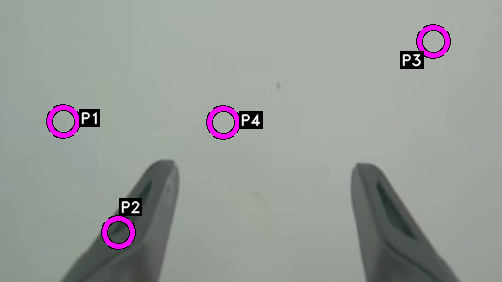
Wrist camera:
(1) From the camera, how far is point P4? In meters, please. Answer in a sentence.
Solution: Looking through the camera, point P4 is about 0.566 meters away.
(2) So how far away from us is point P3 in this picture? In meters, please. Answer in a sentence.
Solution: The camera sees point P3 at a depth of 0.504 meters.
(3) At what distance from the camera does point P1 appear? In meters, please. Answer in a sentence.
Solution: From where the picture was taken, point P1 is about 0.583 meters away.
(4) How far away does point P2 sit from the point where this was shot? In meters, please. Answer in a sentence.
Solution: Seen from the camera, point P2 lies at a depth of 0.090 meters.
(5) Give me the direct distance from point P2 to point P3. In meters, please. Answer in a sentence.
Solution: The segment joining point P2 and point P3 has a length of 0.498 meters.
